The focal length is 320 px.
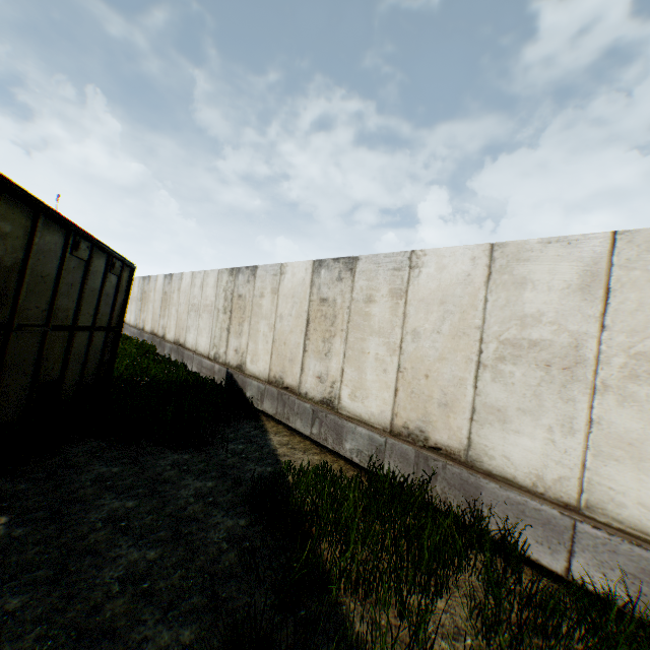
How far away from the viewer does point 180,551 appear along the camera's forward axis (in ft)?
10.9

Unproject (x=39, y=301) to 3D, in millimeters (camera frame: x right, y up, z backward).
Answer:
(-4096, 342, -4656)

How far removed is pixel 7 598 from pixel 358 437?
435 centimetres

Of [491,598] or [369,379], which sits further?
[369,379]

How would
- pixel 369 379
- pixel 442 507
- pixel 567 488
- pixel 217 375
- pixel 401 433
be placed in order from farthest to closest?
pixel 217 375, pixel 369 379, pixel 401 433, pixel 442 507, pixel 567 488

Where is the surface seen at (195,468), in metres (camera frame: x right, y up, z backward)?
(-2.02, -2.24, -5.06)

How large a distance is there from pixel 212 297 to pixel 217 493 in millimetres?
7497

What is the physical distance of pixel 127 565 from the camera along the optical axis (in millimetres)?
3084

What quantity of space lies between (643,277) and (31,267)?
7047 mm

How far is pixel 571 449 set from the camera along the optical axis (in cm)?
347

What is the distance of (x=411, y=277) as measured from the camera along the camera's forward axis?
5.12m

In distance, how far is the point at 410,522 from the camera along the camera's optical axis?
3652 mm

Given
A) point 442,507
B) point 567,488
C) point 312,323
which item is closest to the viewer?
point 567,488

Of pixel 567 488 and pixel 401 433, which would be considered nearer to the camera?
pixel 567 488

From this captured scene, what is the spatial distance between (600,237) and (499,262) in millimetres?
1009

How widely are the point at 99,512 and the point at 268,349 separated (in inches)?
185

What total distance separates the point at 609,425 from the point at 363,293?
3.74 m

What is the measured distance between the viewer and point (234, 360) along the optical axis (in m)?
9.34

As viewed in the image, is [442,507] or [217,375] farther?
[217,375]

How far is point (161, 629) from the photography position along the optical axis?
2.52m

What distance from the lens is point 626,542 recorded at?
121 inches

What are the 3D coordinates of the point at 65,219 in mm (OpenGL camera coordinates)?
(-3811, 1544, -4773)

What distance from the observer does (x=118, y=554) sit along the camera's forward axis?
3205 millimetres
